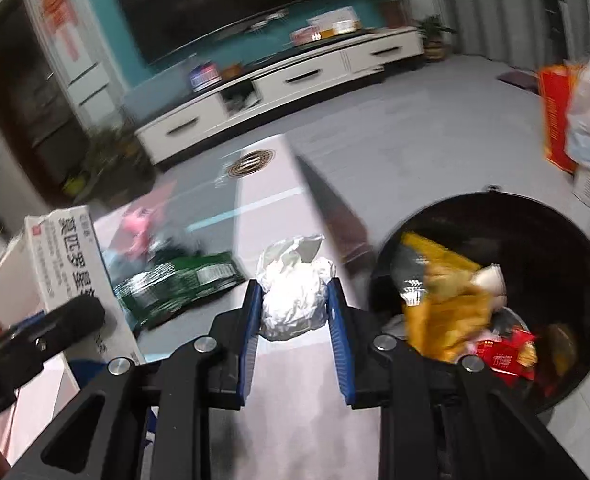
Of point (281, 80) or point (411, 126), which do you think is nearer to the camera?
point (411, 126)

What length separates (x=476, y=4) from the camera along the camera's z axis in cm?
133.8

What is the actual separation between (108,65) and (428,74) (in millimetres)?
2290

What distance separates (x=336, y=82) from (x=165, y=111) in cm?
112.6

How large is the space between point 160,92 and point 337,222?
1620 millimetres

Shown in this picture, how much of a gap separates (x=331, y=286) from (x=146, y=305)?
0.241 metres

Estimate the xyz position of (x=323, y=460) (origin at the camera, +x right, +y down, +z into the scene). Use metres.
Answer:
(0.018, 0.149, 0.157)

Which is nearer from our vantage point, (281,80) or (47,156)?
(281,80)

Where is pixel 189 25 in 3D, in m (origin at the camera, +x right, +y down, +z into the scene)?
(-0.714, -1.405, 1.486)

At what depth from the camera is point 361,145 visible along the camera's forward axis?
4.132 feet

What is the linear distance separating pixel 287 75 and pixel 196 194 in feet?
4.867

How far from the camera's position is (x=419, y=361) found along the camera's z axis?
0.231 ft

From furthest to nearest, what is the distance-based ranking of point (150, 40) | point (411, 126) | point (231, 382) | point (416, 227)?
point (150, 40) → point (411, 126) → point (416, 227) → point (231, 382)

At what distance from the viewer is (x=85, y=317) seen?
0.379 ft

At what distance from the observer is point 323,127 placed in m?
1.525

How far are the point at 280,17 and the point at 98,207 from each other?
6.624ft

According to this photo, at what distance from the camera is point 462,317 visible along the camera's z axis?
250 millimetres

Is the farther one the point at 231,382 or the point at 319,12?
the point at 319,12

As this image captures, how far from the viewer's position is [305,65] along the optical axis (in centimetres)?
160.5

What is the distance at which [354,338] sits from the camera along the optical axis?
0.088 m

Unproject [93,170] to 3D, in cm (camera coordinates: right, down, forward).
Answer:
(-149.6, -47.8, 176.0)

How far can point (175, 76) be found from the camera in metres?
1.554

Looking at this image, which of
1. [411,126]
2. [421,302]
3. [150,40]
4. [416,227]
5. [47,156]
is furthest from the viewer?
[47,156]
